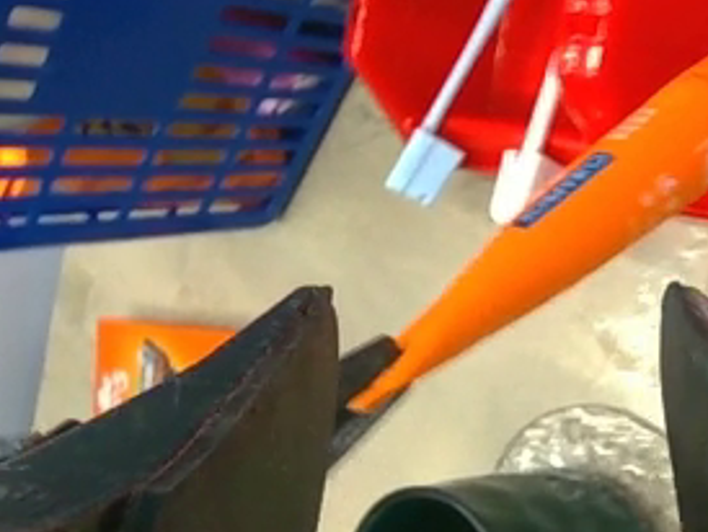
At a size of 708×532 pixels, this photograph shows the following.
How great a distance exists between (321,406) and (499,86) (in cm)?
31.1

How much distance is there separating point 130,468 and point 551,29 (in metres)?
0.364

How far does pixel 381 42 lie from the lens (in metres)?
0.403

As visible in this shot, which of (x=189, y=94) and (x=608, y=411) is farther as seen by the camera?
(x=189, y=94)

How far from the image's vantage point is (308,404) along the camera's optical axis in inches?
5.29

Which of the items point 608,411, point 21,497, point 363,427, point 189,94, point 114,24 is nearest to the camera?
point 21,497

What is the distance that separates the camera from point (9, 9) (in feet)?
1.278

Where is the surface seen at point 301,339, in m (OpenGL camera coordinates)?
(-0.006, -0.009, -0.128)

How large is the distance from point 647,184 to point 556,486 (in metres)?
0.158

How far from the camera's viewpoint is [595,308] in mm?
402

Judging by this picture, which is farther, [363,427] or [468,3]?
[468,3]

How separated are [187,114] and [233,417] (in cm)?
39.1

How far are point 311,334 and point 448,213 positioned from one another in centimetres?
34.0

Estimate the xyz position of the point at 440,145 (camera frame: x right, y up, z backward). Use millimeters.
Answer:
(35, 48, -402)

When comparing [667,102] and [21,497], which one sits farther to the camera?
[667,102]

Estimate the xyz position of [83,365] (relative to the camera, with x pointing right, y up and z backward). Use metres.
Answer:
(-0.183, -0.067, -0.743)

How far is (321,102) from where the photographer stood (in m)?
0.519

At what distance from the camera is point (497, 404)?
0.442 metres

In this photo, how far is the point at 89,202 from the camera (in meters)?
0.484

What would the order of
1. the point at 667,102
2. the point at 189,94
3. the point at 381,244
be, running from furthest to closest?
1. the point at 381,244
2. the point at 189,94
3. the point at 667,102

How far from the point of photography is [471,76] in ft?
1.381

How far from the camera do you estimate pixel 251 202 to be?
1.796 ft

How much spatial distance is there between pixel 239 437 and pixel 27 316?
76.5cm
